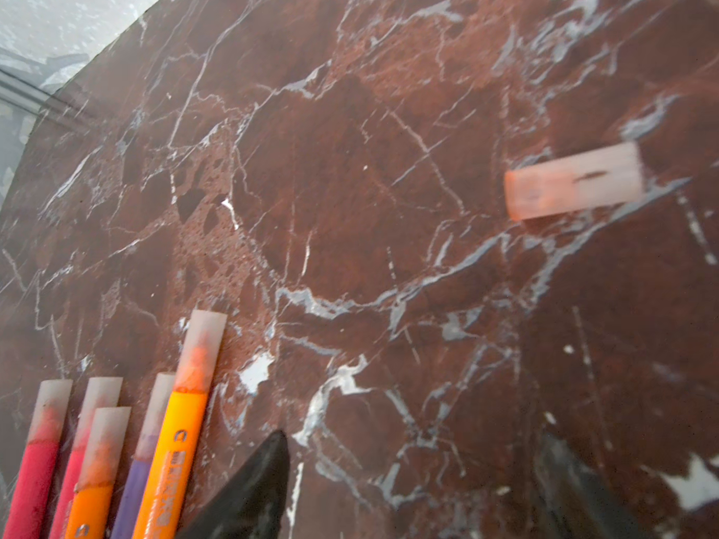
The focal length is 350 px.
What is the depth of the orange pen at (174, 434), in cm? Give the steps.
True span ≈ 1.6 cm
Endpoints: (160, 431), (196, 440)
Apparent span = √((196 − 160)² + (440 − 431)²) = 37 px
Depth = focal length × true span / apparent span = 350 × 1.6 / 37 = 15.1 cm
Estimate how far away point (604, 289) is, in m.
0.102
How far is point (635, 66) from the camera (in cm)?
11.5
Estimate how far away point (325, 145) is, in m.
0.180
